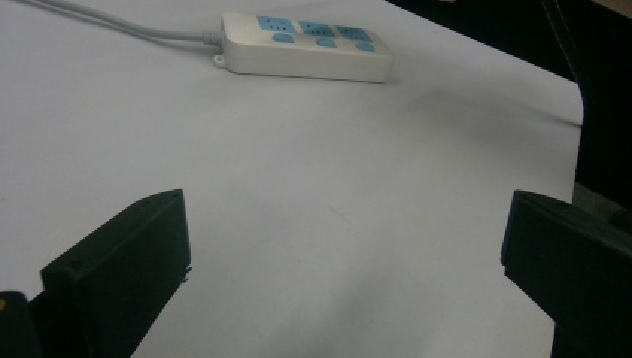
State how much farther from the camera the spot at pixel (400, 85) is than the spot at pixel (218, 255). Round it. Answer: 18 centimeters
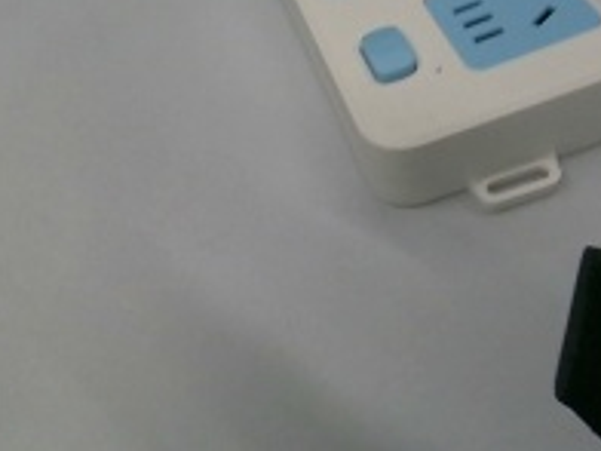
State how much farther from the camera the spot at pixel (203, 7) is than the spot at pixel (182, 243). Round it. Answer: 6 centimeters
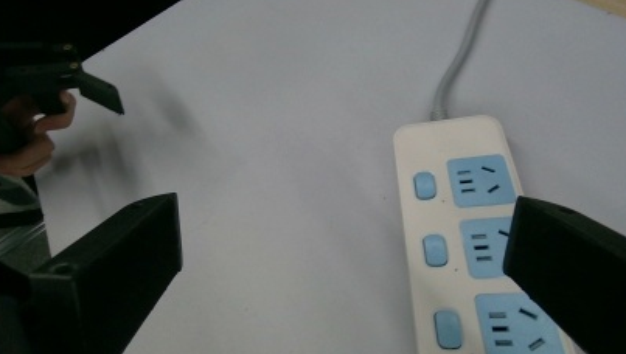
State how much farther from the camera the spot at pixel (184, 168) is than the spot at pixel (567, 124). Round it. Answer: 7 centimeters
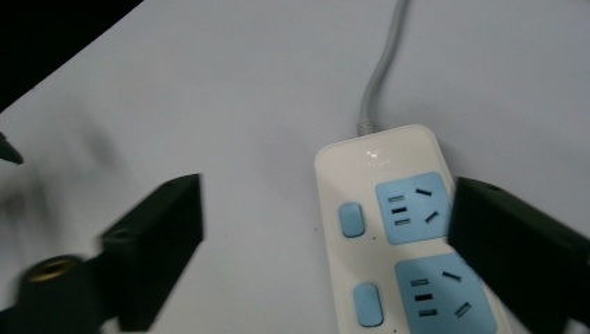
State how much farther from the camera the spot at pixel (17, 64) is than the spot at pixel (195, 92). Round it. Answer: 12 centimeters
